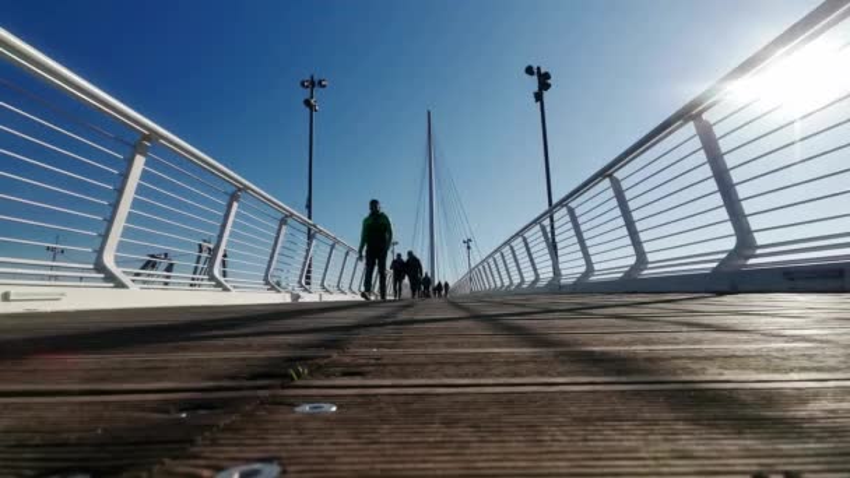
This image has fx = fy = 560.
Input: What is the distance between the camera and the white railing post @ (122, 214)?
A) 9.1 metres
B) 4.6 metres
Output: B
Input: Is the white railing post @ (122, 214)'s width bigger than 0.07 metres?
A) No
B) Yes
Output: B
Input: What's your best estimate of how long the white railing post @ (122, 214) is?
A) 1.2 metres
B) 0.8 metres
Output: A
